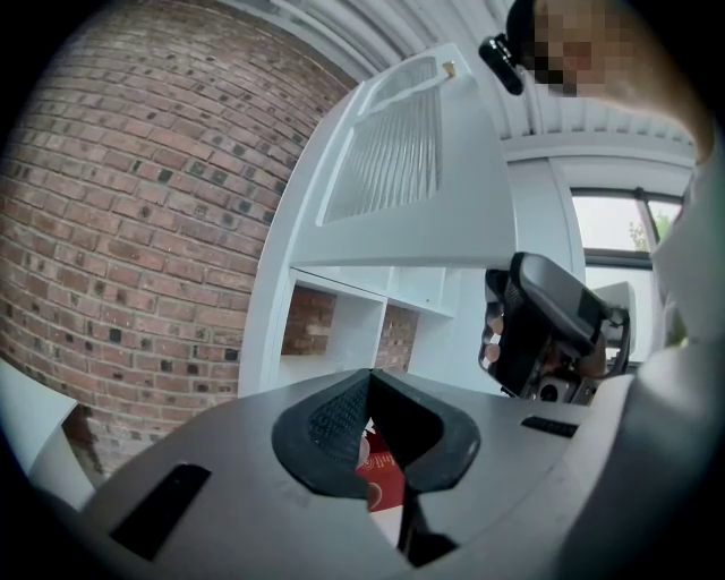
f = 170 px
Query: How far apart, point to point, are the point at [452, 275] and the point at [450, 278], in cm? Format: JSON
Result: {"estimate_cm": 2.1}
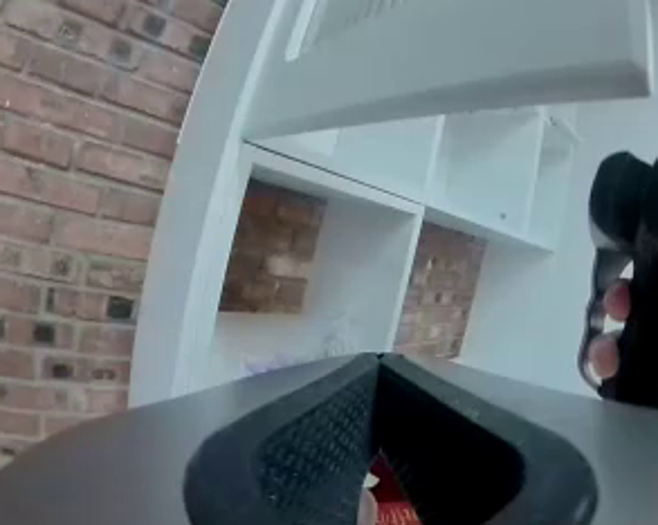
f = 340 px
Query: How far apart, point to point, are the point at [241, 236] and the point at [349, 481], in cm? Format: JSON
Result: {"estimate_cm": 58.3}
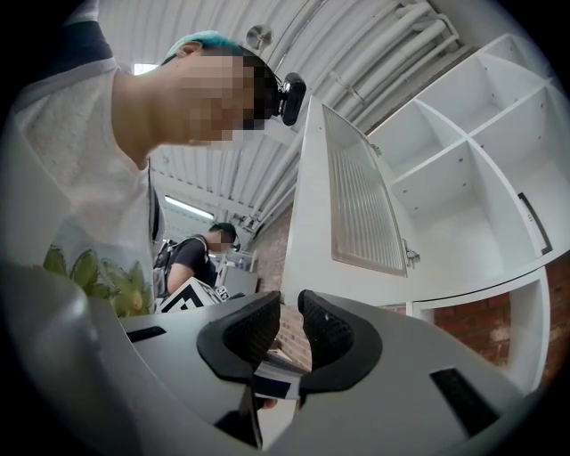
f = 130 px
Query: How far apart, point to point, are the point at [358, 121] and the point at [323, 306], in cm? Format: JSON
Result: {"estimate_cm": 132.6}
